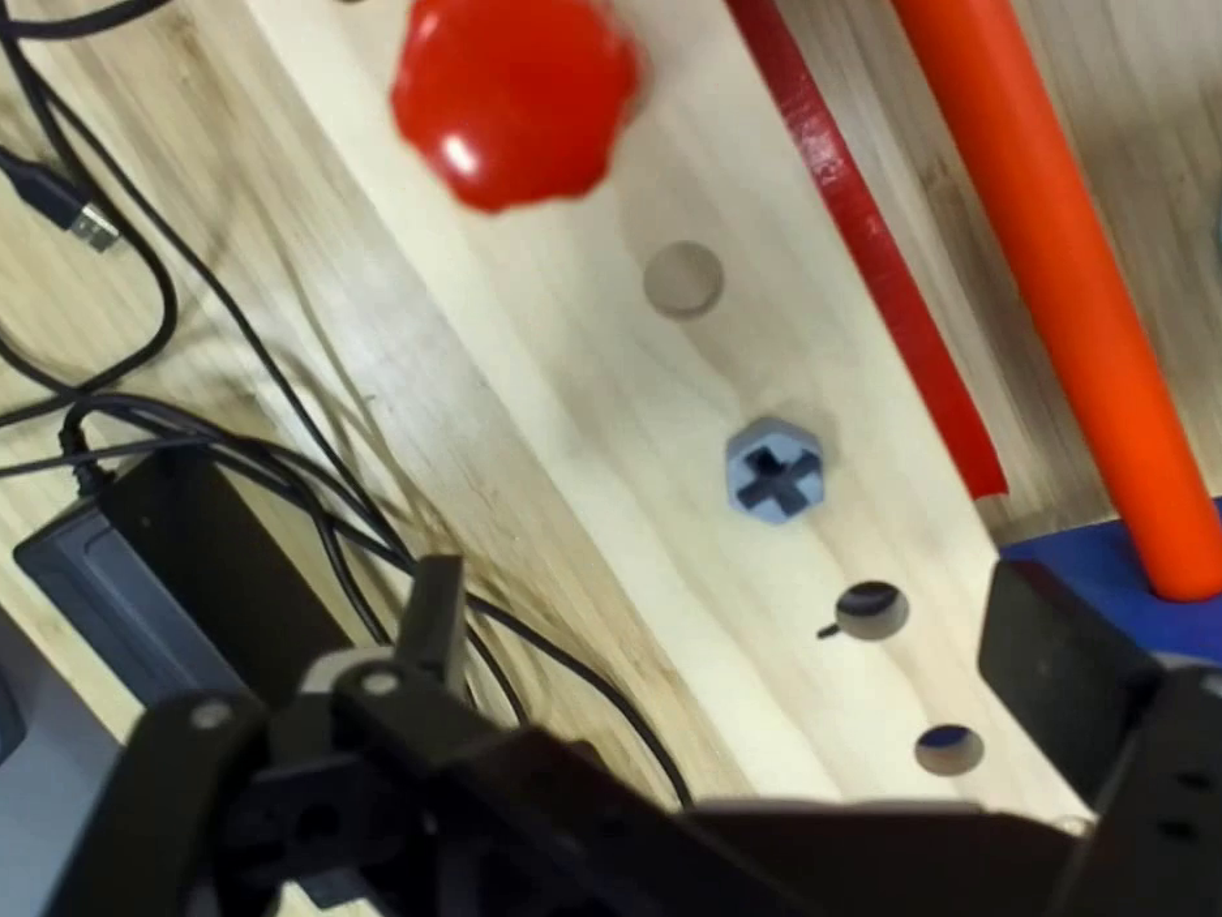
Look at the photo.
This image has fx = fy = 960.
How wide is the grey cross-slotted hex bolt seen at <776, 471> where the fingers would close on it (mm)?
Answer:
17mm
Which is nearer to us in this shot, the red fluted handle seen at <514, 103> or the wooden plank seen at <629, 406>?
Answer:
the red fluted handle
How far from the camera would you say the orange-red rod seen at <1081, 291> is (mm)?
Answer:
210mm
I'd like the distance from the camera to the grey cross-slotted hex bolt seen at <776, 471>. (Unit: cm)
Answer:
17.7cm
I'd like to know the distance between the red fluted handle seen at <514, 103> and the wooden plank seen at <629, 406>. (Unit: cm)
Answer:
9.8cm
